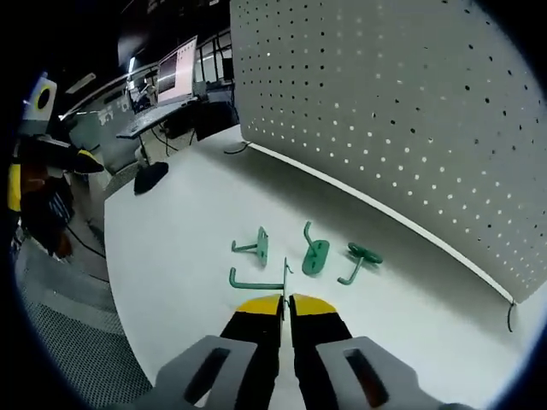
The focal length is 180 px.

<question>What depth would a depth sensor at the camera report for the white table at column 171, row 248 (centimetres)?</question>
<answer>20.6 centimetres</answer>
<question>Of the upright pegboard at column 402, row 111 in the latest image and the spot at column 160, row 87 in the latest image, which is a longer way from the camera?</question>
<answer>The spot at column 160, row 87 in the latest image</answer>
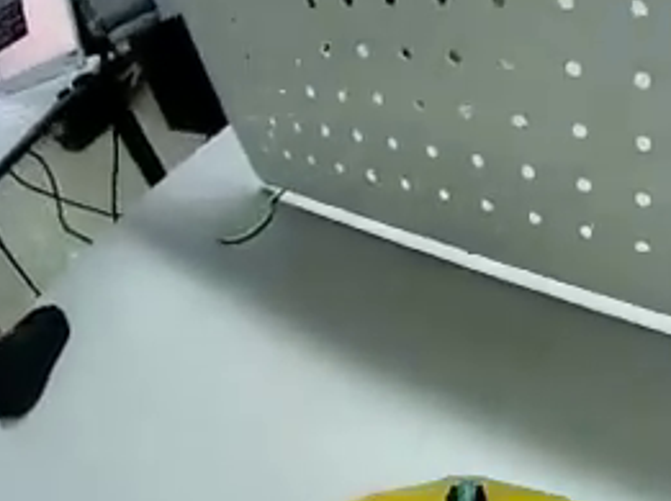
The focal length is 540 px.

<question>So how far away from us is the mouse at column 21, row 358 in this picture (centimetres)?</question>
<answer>36.3 centimetres</answer>
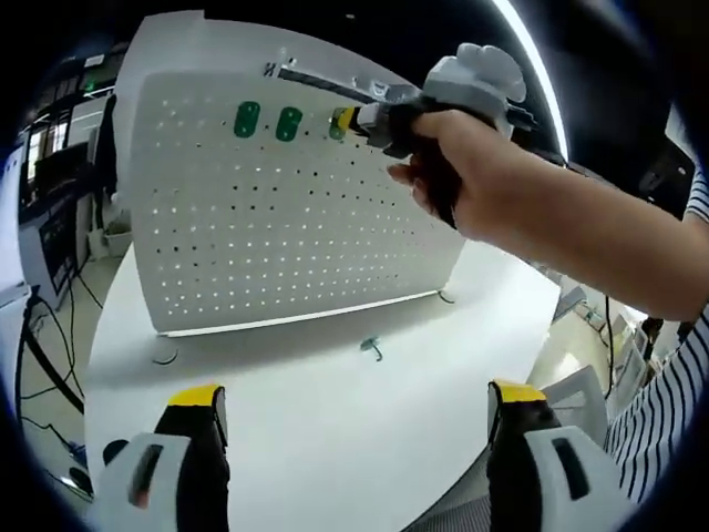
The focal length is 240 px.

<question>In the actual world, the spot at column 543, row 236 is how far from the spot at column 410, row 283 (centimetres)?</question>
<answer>47.6 centimetres</answer>
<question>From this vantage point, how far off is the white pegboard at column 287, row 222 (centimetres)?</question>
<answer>30.6 centimetres</answer>
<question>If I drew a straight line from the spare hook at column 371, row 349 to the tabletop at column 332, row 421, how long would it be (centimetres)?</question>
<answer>16.3 centimetres</answer>
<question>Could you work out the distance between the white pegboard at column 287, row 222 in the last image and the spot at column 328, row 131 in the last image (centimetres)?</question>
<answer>13.6 centimetres</answer>
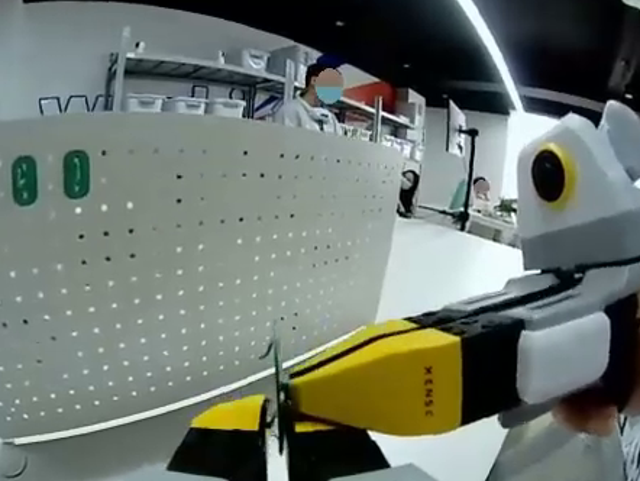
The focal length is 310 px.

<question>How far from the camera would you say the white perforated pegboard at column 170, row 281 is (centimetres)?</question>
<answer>30.0 centimetres</answer>
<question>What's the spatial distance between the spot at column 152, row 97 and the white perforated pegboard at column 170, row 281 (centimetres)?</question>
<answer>207.8 centimetres</answer>
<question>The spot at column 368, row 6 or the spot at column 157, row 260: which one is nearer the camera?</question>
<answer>The spot at column 157, row 260</answer>
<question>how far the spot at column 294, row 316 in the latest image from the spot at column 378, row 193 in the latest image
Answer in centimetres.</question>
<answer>25.5 centimetres</answer>
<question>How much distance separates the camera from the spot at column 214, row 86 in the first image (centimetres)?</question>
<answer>223.2 centimetres</answer>
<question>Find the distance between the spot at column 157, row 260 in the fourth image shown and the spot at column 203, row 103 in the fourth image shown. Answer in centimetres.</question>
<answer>228.8 centimetres</answer>
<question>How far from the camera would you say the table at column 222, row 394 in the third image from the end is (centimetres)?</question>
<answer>29.6 centimetres</answer>
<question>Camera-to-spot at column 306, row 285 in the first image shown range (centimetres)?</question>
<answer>17.3 centimetres</answer>
